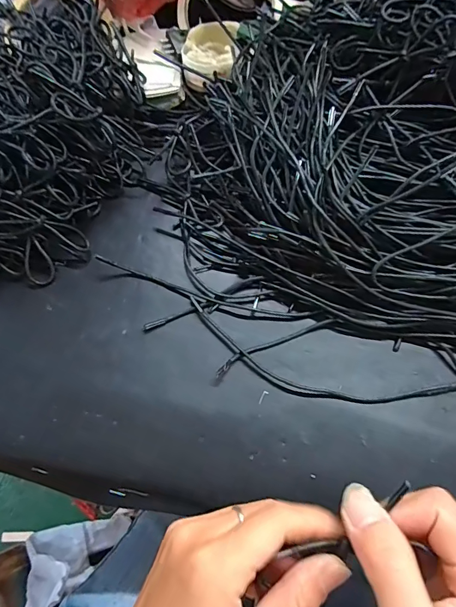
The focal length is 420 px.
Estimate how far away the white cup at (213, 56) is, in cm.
34.6
